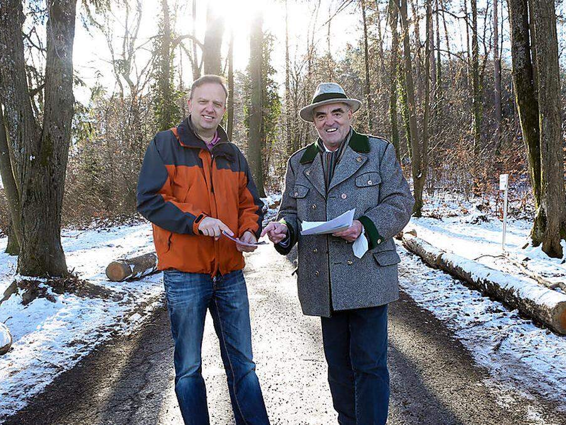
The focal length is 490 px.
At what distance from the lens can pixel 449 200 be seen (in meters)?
19.9

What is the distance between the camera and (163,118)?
21.6m

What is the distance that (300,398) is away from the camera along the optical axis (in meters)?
3.74

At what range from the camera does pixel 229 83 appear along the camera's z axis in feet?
62.6

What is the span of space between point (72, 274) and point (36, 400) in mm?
3508

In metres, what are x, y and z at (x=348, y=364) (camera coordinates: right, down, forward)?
(0.37, 0.88, 2.89)

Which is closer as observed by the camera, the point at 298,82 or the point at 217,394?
the point at 217,394

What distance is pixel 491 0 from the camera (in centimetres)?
2523

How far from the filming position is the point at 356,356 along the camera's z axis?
2.76 meters

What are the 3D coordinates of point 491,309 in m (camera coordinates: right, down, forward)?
(2.46, 1.15, 6.02)

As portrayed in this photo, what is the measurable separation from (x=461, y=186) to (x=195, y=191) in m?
19.4

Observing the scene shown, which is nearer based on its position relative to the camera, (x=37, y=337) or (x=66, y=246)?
(x=37, y=337)

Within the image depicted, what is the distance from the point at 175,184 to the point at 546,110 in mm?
7676

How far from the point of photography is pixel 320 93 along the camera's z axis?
2.90m

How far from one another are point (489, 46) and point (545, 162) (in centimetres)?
1910

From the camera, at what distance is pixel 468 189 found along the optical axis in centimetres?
1948

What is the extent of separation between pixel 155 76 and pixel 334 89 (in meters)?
15.6

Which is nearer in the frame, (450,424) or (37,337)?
(450,424)

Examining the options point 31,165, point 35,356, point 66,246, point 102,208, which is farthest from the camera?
point 102,208

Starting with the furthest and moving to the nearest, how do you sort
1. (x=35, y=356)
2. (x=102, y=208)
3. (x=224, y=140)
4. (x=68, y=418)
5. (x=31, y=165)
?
(x=102, y=208)
(x=31, y=165)
(x=35, y=356)
(x=68, y=418)
(x=224, y=140)

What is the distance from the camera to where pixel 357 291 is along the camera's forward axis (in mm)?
2738

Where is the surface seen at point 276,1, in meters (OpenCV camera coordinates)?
(-0.21, -6.33, 14.85)

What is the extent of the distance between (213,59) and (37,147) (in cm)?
737
